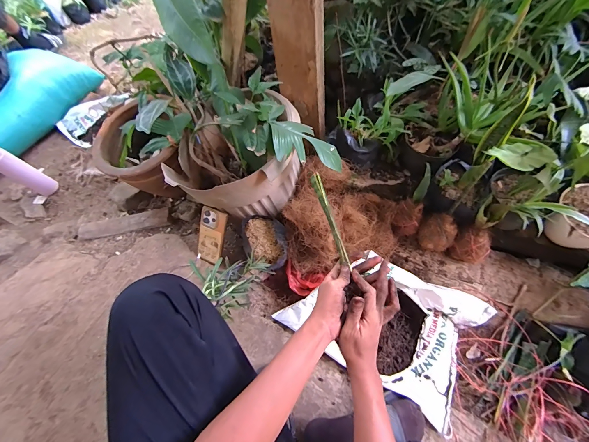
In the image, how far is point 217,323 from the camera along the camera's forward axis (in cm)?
45.4

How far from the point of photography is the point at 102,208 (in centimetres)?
101.8

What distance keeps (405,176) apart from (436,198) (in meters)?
0.144

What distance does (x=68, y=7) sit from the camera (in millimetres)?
1739

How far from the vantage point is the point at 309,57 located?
0.674 m

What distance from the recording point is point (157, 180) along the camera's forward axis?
830mm

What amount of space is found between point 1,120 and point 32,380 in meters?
1.022

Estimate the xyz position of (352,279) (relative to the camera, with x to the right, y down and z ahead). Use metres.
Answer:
(0.099, 0.100, 0.477)

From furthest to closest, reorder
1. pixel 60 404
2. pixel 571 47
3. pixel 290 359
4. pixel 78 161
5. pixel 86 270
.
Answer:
pixel 78 161 → pixel 86 270 → pixel 60 404 → pixel 571 47 → pixel 290 359

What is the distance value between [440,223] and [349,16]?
869 millimetres

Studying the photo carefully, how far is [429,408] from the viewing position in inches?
23.56

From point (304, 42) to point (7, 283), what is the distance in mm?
1114

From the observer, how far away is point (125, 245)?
0.929 metres

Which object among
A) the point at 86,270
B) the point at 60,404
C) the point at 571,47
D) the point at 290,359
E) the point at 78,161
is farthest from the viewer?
the point at 78,161

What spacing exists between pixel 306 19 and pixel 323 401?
840 mm

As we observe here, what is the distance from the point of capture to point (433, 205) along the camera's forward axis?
727mm

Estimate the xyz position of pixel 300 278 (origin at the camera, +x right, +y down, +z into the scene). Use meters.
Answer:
(0.015, 0.155, 0.754)

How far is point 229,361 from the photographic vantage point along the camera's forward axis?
434 millimetres

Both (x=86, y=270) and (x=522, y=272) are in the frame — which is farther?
(x=86, y=270)

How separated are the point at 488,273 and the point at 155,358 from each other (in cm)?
79.7

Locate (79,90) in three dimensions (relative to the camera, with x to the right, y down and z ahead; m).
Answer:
(-0.988, -0.599, 1.287)

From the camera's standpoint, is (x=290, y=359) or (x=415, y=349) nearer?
(x=290, y=359)

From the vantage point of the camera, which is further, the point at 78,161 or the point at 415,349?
the point at 78,161
